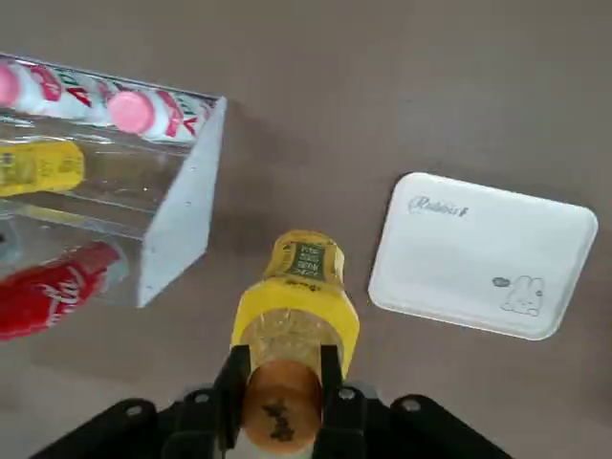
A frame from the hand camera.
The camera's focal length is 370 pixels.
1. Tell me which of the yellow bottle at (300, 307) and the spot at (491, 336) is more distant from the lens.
the spot at (491, 336)
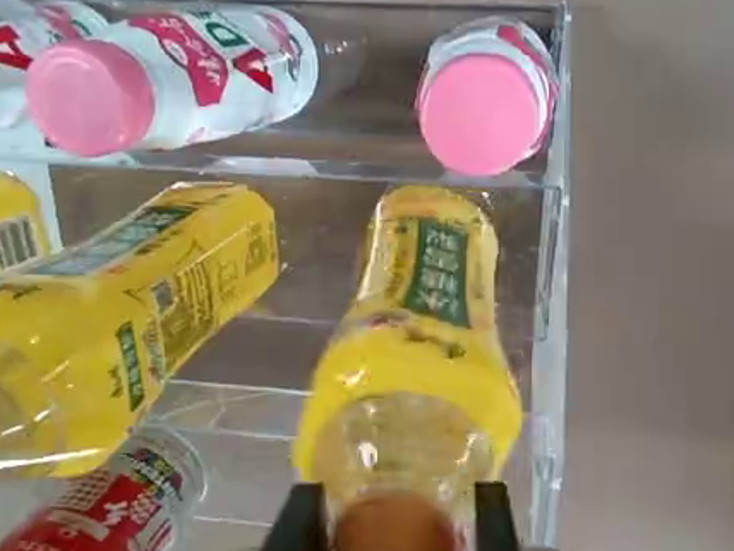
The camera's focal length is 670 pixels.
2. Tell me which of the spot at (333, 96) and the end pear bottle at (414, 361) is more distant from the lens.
the spot at (333, 96)
